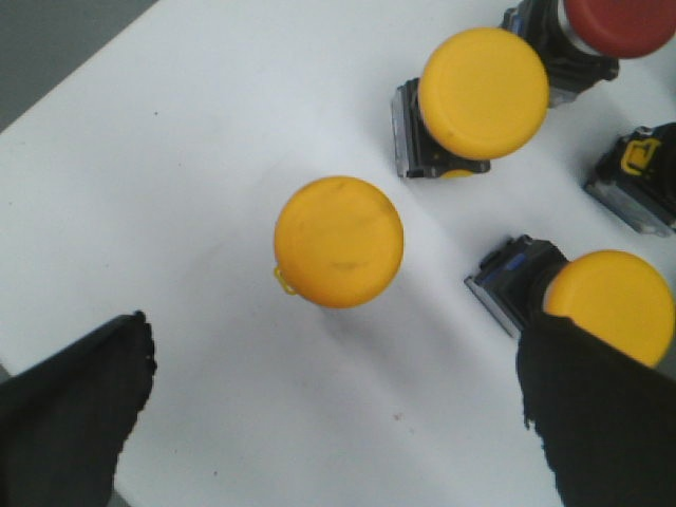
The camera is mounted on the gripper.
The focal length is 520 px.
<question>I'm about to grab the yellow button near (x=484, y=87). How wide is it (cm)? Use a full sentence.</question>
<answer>The yellow button near (x=484, y=87) is roughly 3.8 cm across.</answer>
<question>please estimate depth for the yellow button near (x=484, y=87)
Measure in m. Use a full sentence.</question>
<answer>The yellow button near (x=484, y=87) has a depth from the camera of 0.150 m.</answer>
